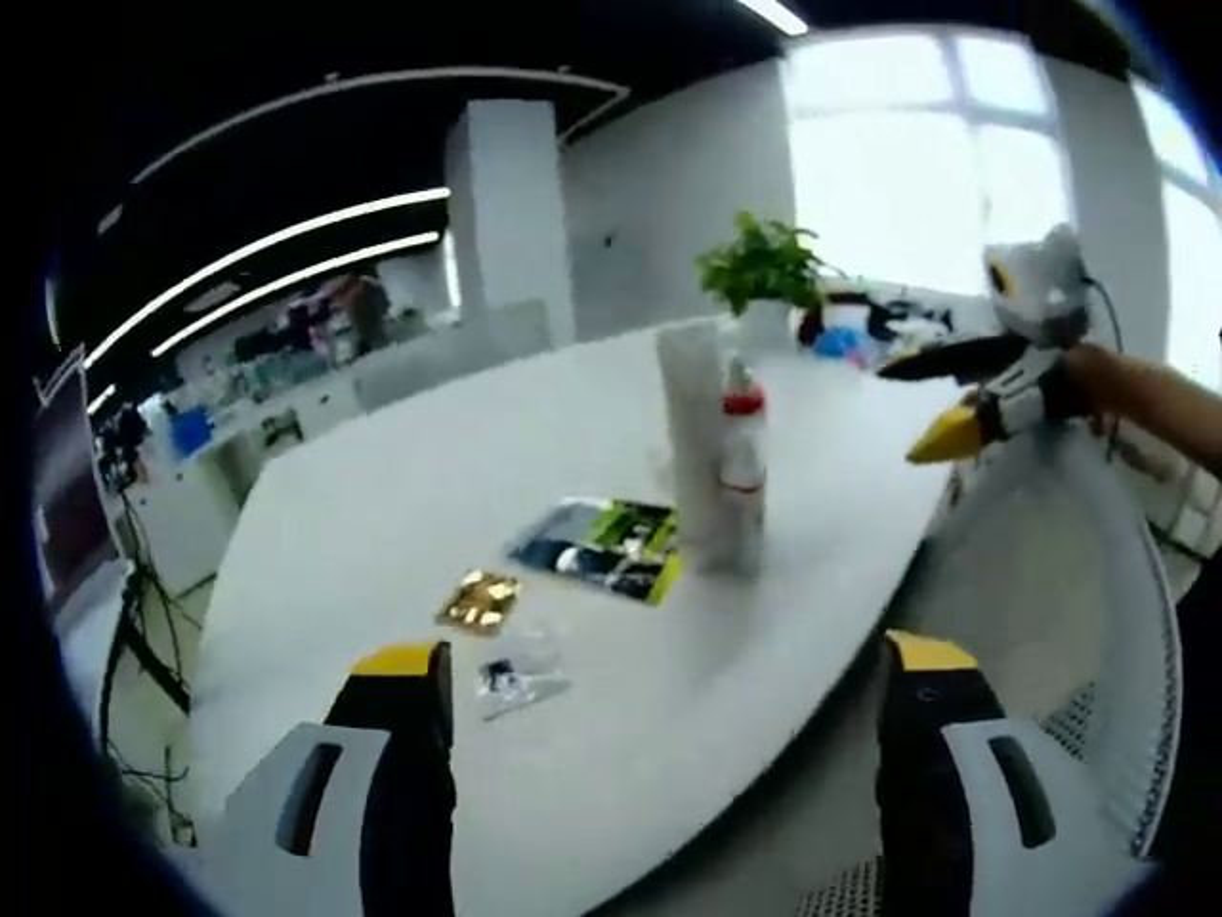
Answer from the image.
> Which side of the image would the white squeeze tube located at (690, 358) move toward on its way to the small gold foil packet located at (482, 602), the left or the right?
Left
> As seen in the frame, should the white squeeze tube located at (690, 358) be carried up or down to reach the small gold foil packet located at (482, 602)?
Down
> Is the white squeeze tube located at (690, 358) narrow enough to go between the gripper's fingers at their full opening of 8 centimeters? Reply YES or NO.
YES
